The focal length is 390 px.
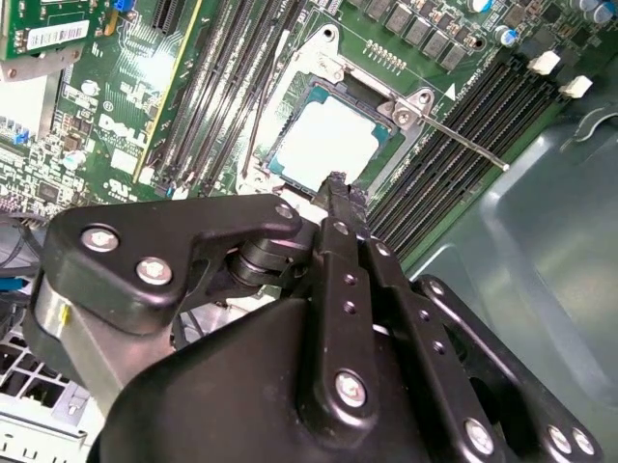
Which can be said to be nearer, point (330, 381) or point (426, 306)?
point (330, 381)

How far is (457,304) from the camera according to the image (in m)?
0.11

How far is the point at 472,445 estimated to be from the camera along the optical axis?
6.2 cm

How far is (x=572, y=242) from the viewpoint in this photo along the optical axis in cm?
15.7

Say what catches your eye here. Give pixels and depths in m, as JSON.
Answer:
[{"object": "cpu", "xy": [324, 143], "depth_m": 0.197}]

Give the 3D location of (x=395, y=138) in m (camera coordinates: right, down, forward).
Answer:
(0.046, -0.048, 0.202)

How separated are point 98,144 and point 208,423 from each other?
20.4cm

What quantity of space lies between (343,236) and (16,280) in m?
0.25

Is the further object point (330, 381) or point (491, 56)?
point (491, 56)

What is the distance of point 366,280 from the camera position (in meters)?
0.10

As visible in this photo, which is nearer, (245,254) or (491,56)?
(245,254)

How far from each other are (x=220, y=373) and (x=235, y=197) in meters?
0.06

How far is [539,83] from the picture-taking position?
0.579ft

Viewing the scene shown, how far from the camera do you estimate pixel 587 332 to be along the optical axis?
13.5cm

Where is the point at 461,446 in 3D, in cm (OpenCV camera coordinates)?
(2.5, 3.5, 6.2)

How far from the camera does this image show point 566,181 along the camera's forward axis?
0.17 meters

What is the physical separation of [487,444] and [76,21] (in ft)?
0.60

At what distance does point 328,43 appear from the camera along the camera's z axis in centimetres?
17.7
